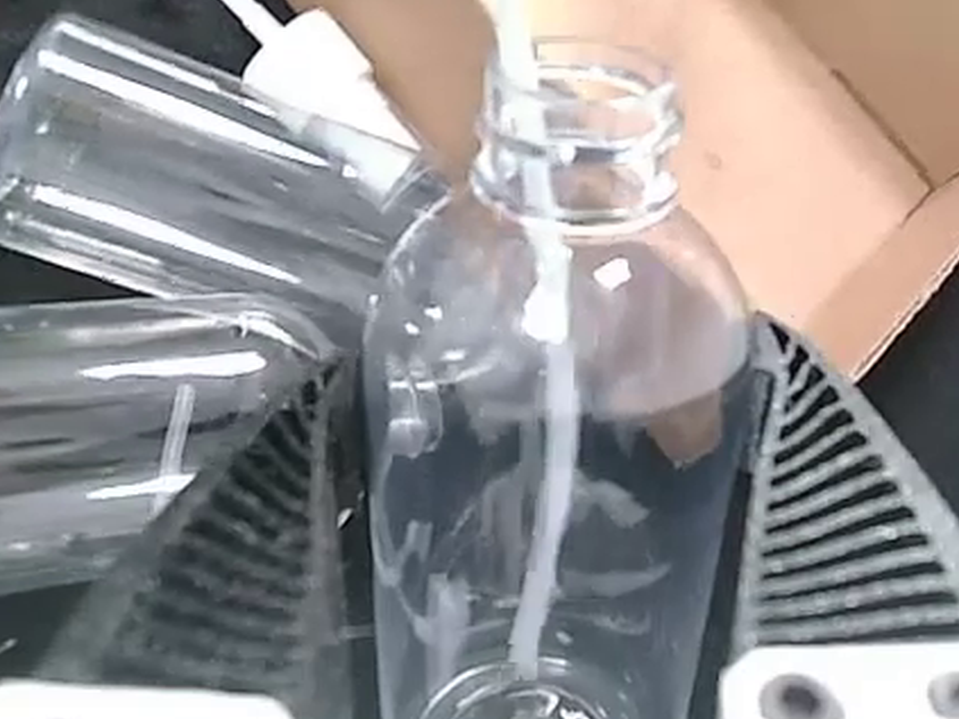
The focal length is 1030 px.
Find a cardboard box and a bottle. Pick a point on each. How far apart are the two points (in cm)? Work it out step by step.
Cardboard box: pixel (869, 103), depth: about 32.7 cm
Bottle: pixel (474, 450), depth: about 11.6 cm
Gap in the image plane: about 12.6 cm
Depth gap = 32.7 - 11.6 = 21.1 cm
Total distance = sqrt(gap in the image plane^2 + depth gap^2) = sqrt(12.6^2 + 21.1^2) = 24.6 cm
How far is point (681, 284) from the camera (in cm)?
11.7
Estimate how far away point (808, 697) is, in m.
0.08
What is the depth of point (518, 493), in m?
0.12
